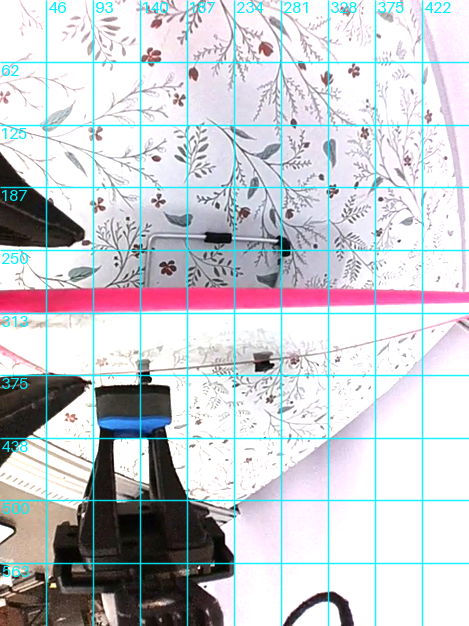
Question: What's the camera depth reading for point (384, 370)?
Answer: About 60.8 cm

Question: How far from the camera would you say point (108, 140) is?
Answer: About 23.6 cm

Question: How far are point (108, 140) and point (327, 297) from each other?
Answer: About 23.0 cm

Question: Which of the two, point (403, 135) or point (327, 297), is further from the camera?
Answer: Point (403, 135)

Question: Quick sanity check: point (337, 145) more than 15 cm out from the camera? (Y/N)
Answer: Y

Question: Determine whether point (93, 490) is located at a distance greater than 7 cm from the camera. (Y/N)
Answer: Y

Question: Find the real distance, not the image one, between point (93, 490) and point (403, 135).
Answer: About 46.8 cm

